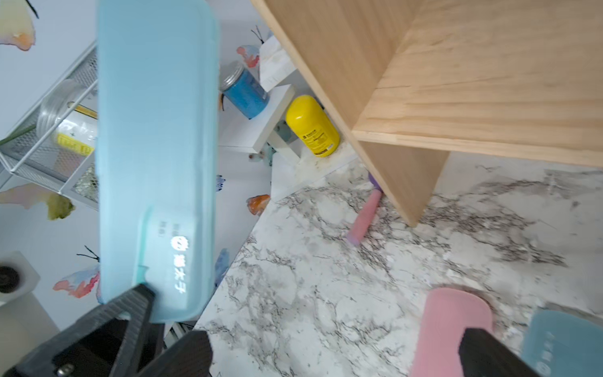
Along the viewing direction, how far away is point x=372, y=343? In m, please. approx. 0.358 meters
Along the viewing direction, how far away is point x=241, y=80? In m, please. approx. 0.502 meters
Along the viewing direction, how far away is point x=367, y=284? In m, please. approx. 0.406 meters
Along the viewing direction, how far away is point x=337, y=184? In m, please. approx. 0.558 meters
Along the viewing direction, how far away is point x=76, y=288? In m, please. approx. 0.534 meters
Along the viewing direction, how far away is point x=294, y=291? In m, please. approx. 0.484 meters
